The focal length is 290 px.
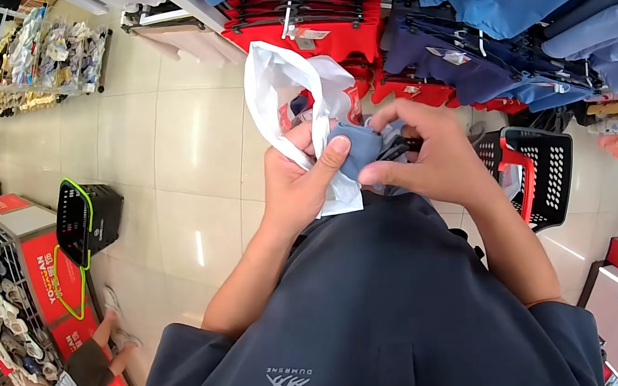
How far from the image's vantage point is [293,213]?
27.6cm

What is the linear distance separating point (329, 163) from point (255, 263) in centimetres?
14.1

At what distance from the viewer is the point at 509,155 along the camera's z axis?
0.659 meters

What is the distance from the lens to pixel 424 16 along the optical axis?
1.517ft

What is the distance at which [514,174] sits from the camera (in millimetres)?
947

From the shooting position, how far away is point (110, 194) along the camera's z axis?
1472 mm

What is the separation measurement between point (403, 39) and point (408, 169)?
0.440 m

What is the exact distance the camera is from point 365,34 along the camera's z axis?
1.700 ft

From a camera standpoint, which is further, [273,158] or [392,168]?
[273,158]

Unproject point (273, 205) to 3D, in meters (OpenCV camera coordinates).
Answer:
(-0.036, 0.012, 0.283)

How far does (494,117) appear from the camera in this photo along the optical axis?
1208 millimetres

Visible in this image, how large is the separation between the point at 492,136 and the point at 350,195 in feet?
2.540

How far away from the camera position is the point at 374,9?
1.631 ft

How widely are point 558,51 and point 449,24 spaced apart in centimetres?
25.7

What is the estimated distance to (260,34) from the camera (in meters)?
0.581

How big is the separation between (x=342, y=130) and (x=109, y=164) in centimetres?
194.2

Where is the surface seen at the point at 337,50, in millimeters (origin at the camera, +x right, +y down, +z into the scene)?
(71, -363, 661)

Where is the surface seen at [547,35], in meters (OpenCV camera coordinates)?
(0.485, -0.306, 0.356)

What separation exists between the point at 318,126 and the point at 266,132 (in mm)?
51
